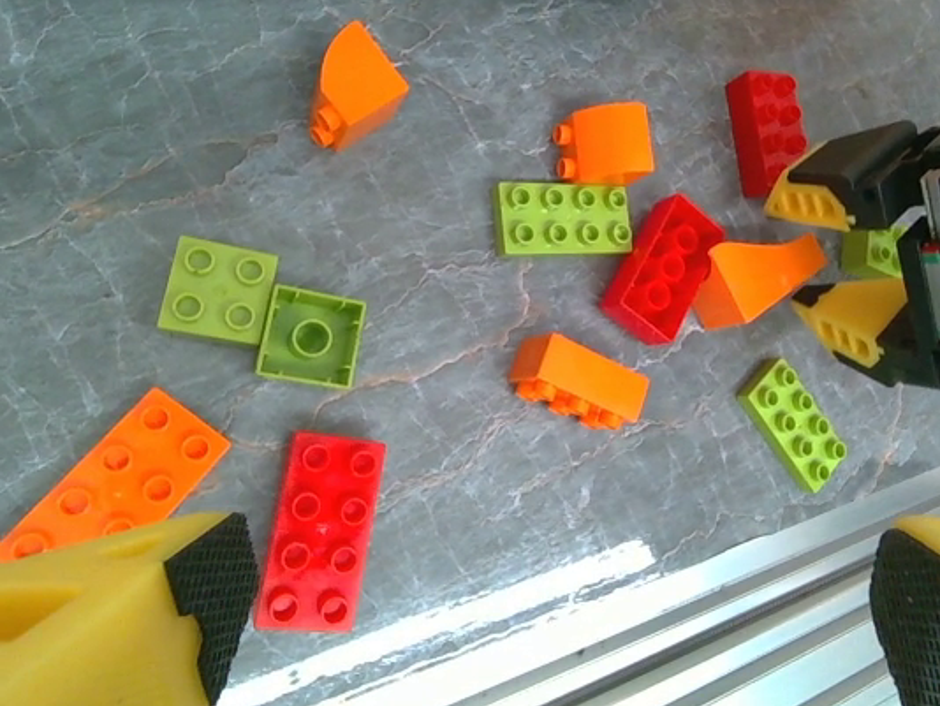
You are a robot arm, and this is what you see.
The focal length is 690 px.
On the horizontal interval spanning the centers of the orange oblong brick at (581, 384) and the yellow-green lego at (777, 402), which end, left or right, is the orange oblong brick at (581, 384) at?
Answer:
Left.
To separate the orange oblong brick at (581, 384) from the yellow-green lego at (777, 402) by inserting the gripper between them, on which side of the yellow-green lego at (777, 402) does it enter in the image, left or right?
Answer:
Left.
